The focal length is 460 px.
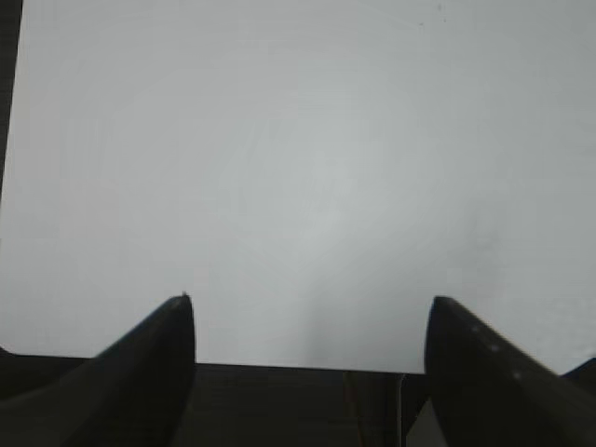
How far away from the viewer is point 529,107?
29.9 cm

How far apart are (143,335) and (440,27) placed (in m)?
0.30

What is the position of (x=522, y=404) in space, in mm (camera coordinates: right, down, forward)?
(35, 30, 72)

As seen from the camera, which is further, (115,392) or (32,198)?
(32,198)

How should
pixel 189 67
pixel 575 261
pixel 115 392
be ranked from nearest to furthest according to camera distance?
pixel 115 392
pixel 575 261
pixel 189 67

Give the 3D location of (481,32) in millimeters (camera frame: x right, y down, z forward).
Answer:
(122, -120, 311)

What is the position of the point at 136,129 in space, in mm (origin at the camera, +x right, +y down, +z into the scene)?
(-121, -59, 338)

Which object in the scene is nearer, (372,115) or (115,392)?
(115,392)

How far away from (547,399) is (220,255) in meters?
0.26

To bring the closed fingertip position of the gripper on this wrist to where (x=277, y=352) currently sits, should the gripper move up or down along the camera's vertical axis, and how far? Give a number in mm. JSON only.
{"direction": "down", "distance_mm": 62}

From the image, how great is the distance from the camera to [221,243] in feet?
1.04

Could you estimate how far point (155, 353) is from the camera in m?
0.09

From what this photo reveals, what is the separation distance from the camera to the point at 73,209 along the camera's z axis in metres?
0.34

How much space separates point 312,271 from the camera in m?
0.30

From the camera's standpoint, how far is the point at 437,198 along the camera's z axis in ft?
0.98

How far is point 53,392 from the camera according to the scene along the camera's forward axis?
2.98 inches

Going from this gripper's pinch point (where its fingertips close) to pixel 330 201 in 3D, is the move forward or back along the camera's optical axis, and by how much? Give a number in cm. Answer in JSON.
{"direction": "forward", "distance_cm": 19.0}

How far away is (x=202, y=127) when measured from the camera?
0.33 metres

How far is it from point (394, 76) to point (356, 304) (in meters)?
0.16

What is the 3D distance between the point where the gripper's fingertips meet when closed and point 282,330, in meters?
0.19

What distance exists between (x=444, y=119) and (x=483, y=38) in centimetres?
6.1

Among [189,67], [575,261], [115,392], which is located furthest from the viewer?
[189,67]

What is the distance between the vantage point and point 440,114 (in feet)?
1.01

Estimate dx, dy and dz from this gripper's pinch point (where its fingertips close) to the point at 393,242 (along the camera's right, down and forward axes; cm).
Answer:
(5.9, -1.1, 18.0)

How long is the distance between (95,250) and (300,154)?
0.16 meters

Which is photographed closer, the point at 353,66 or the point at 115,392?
the point at 115,392

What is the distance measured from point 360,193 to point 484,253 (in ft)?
0.29
